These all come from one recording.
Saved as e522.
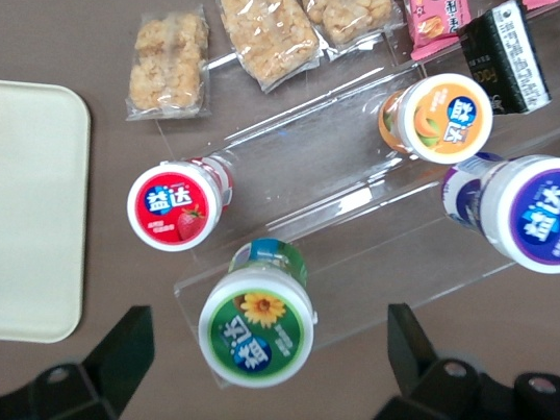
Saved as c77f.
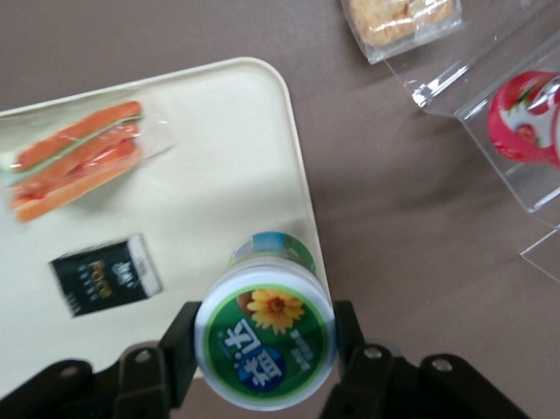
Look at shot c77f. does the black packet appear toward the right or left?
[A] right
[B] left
B
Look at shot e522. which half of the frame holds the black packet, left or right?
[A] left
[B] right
B
